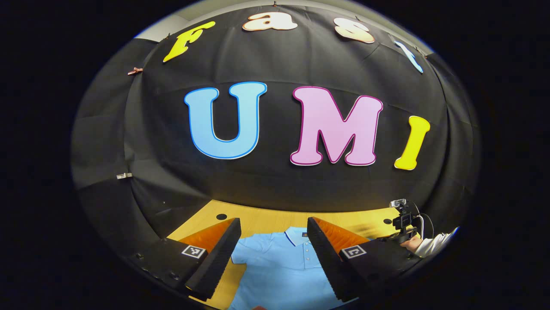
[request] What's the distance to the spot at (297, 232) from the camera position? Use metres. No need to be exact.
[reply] 0.49
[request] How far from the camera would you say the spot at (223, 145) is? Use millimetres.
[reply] 483
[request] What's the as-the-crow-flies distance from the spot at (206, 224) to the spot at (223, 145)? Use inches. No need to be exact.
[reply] 16
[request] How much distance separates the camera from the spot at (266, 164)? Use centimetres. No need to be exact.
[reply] 51
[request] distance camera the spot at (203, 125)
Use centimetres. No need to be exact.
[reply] 46
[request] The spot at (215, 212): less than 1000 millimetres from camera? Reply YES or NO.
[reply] YES
